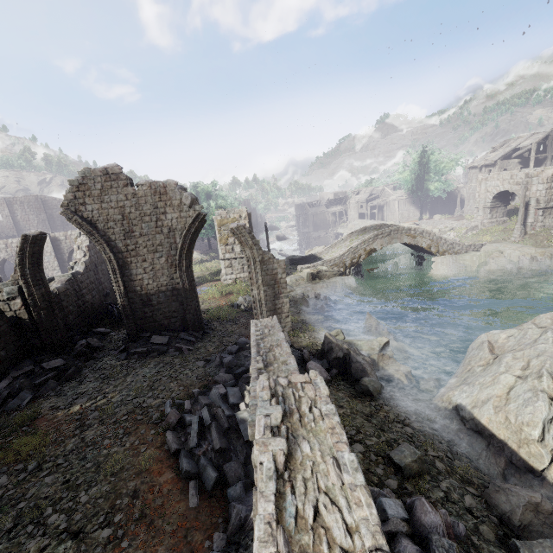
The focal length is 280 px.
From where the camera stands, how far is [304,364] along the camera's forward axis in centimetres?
1055

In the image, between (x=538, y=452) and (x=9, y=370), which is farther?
(x=9, y=370)

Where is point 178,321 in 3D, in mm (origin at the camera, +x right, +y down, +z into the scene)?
(-4553, 2106, 12836)

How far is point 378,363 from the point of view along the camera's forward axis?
1128 centimetres

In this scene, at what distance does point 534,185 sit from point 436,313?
20.1m

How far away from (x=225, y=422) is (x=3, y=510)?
436 centimetres

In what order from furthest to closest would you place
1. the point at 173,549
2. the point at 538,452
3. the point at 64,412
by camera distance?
the point at 64,412
the point at 538,452
the point at 173,549

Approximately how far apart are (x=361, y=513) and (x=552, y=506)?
20.6 ft

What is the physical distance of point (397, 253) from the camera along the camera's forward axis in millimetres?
39375

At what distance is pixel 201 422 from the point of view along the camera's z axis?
6840 millimetres

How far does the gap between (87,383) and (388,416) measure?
10210 millimetres

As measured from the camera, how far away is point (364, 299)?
22.6m

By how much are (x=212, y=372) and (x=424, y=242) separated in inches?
1005

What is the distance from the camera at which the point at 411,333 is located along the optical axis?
52.5 feet

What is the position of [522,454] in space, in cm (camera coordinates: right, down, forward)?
(565, 408, 636)

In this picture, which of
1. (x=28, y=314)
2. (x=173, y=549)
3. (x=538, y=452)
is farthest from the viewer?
(x=28, y=314)

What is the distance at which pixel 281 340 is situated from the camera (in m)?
7.04

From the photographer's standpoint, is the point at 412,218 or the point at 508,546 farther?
the point at 412,218

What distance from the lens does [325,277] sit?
2508cm

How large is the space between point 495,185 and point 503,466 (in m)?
35.0

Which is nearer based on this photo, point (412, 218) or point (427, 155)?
point (427, 155)

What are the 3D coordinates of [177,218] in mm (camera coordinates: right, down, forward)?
(-4190, -2470, 11711)

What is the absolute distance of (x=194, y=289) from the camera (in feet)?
42.0
